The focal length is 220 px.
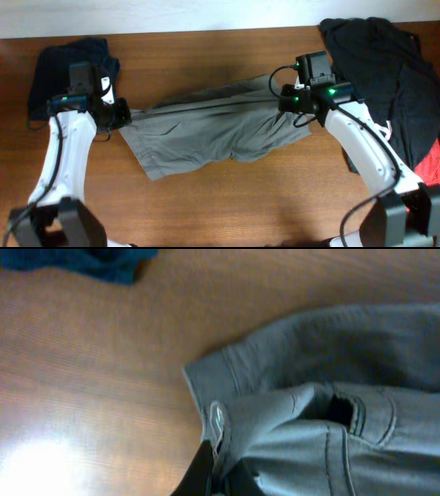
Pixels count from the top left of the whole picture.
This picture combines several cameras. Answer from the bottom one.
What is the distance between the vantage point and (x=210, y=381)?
8.27 inches

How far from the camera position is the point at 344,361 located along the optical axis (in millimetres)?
225

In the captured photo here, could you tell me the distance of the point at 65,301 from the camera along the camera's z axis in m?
0.200

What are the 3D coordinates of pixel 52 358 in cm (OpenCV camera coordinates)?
(-15.6, -1.3, 20.4)

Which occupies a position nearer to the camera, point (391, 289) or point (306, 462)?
point (306, 462)

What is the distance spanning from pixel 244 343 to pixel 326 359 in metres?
0.085

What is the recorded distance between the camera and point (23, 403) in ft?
0.676

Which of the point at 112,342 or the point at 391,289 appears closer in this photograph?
the point at 112,342

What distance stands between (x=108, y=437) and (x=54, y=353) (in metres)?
0.093

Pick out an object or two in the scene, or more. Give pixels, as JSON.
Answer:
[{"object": "waistband", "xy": [227, 419]}]

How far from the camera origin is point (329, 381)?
0.223 metres

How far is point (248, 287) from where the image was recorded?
0.702 ft

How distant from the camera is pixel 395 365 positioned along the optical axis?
22.5 centimetres

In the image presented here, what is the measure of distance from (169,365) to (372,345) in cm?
20.4

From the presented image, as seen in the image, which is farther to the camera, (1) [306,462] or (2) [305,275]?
(2) [305,275]

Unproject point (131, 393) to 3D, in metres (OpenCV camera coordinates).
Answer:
(-0.086, 0.020, 0.214)

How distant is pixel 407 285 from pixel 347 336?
3.36 inches

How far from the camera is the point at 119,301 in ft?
0.669
